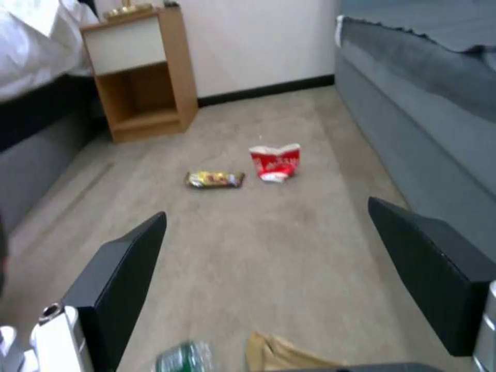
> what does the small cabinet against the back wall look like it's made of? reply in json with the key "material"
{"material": "wood"}
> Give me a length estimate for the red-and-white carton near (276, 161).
~15 cm.
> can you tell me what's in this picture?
a gripper's two black fingers are held over a beige floor with a few bits of litter on it, between grey furniture, with a small wooden cabinet at the back.
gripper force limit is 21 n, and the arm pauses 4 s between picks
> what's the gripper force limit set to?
21 n
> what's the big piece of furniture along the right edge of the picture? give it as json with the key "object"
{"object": "grey bed or sofa"}
